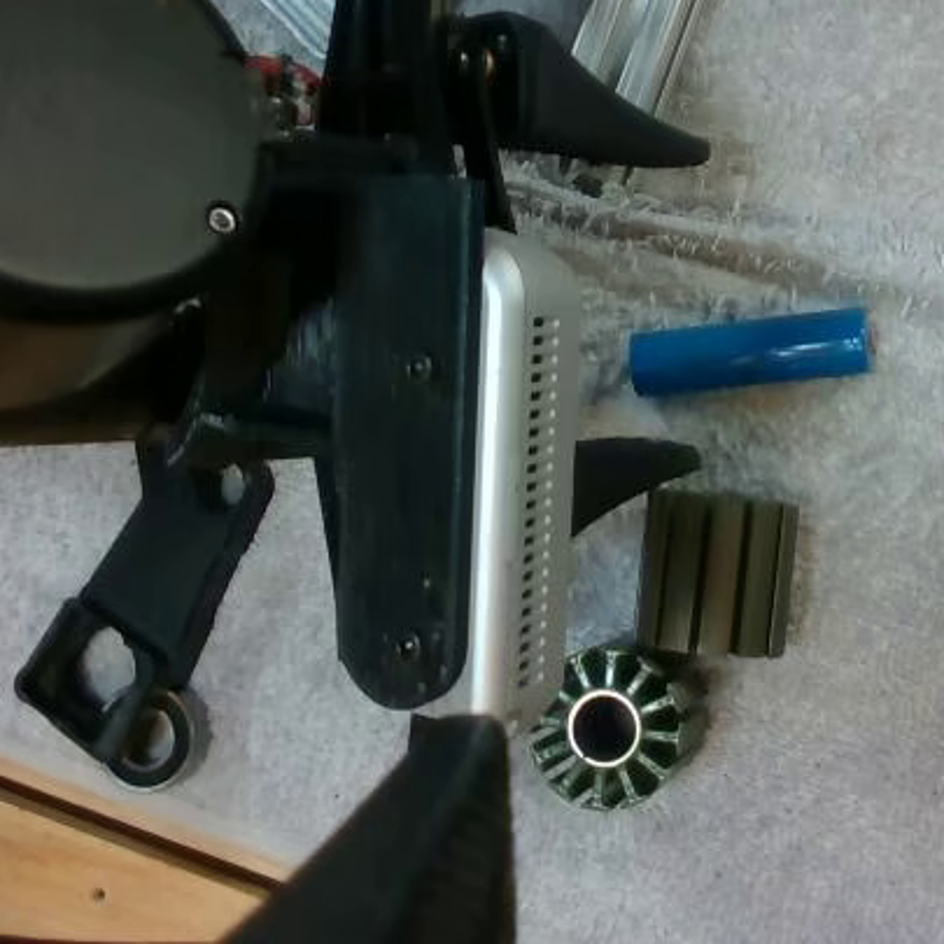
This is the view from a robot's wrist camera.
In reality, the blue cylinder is sixteen millimetres wide.
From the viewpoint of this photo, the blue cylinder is three hundred seventy-six millimetres away.
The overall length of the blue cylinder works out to sixty-four millimetres.
